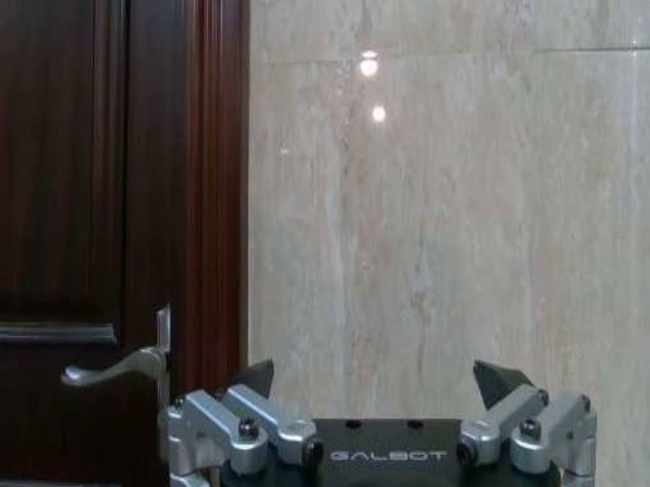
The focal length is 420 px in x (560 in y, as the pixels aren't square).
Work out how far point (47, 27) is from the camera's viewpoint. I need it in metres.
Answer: 0.535 metres
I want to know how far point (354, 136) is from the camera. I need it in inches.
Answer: 14.7 inches
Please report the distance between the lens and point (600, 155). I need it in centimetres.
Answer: 34.0 centimetres
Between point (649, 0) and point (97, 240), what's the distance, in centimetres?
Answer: 60.3 centimetres
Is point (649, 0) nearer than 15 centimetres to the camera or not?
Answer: no
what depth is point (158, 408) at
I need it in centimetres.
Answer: 50.0 centimetres
